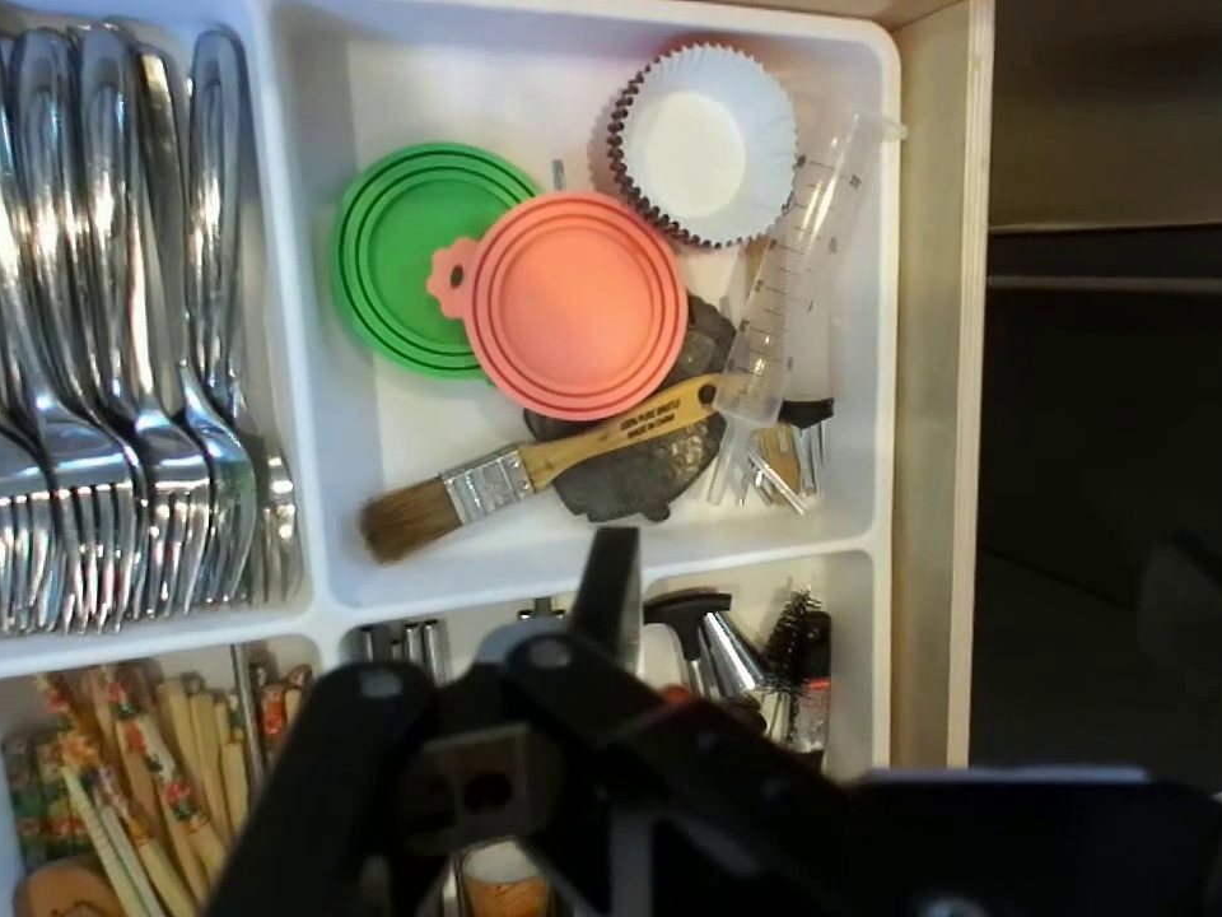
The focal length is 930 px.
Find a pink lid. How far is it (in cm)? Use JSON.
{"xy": [564, 291], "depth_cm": 37.8}
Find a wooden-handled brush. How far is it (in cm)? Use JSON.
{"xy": [439, 504], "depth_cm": 37.7}
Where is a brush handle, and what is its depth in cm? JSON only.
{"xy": [684, 405], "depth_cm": 40.6}
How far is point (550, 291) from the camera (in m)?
0.376
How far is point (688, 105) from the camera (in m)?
0.384
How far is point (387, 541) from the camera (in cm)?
37.2
